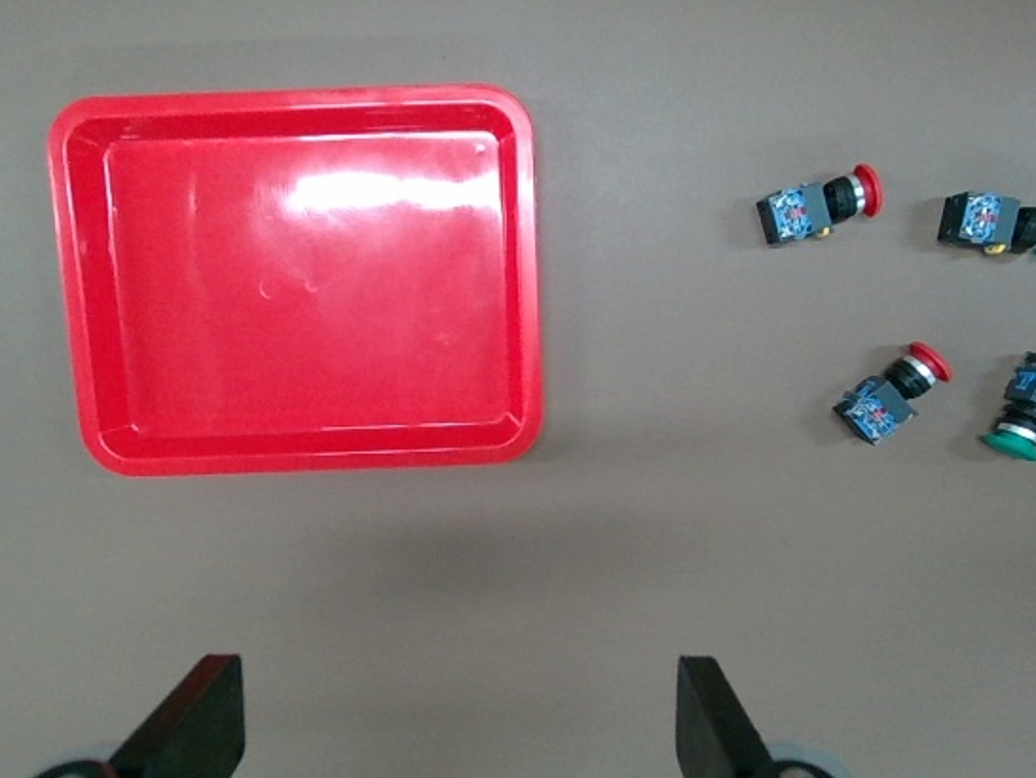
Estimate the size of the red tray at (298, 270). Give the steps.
Actual span ≈ 33.0 cm
Edges: (65, 288), (535, 271)
Span in the image = sqrt((535 - 65)^2 + (288 - 271)^2) = 470 px
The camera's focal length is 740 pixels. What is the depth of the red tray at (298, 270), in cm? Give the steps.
Distance from the camera = focal length * actual span / span in the image = 740 * 33.0 / 470 = 52.0 cm
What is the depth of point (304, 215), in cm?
53.2
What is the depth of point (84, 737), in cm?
58.8
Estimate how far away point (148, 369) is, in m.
0.546
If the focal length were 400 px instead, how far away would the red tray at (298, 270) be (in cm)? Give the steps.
Distance from the camera = focal length * actual span / span in the image = 400 * 33.0 / 470 = 28.1 cm
